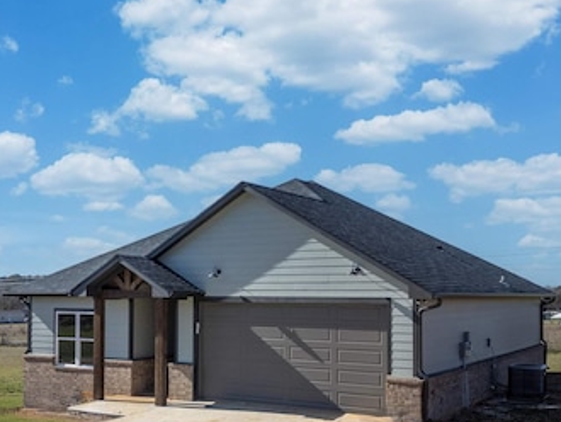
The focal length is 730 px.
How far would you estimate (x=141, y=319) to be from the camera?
55.0 ft

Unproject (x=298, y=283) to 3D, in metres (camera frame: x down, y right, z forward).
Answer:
(1.49, 0.36, 14.88)

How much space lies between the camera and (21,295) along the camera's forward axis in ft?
58.1

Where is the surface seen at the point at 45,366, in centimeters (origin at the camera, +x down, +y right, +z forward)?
(383, -581, 1729)

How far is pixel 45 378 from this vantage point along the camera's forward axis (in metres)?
17.3

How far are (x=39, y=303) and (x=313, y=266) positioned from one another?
7.44 m

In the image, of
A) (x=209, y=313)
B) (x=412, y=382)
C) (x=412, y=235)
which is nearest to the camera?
(x=412, y=382)

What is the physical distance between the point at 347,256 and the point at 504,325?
792cm

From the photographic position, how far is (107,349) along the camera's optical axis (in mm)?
16703

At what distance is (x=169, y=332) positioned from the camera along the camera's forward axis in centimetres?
1609

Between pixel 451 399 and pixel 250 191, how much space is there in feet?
19.6

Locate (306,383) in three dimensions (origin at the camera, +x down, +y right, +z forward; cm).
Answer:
(356, 54, 1476)

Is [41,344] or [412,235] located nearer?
[41,344]

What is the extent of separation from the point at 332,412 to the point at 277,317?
7.47 ft

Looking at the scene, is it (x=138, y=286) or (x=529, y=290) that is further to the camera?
(x=529, y=290)

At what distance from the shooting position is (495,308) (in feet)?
63.9

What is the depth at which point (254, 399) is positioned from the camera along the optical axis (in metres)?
15.2

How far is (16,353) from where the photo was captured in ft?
139

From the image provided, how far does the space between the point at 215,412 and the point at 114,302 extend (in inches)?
161

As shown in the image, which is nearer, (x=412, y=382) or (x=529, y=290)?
(x=412, y=382)

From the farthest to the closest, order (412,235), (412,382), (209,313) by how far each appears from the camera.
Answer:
(412,235) → (209,313) → (412,382)

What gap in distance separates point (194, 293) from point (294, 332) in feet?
7.68

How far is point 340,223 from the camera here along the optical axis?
16.1 metres
